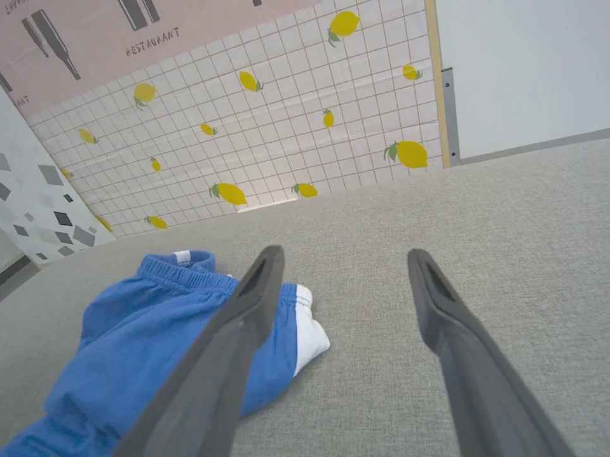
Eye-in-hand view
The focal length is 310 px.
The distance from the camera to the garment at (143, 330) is 20.3 centimetres.
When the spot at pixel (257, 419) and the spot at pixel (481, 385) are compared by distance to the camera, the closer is the spot at pixel (481, 385).
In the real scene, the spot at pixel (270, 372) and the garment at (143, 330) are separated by 8.4 centimetres, point to point.
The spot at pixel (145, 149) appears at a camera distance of 103.8 centimetres.
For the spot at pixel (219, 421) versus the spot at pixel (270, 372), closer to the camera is the spot at pixel (219, 421).
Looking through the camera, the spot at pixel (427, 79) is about 74.4 centimetres away.
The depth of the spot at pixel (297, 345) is 19.8 centimetres.
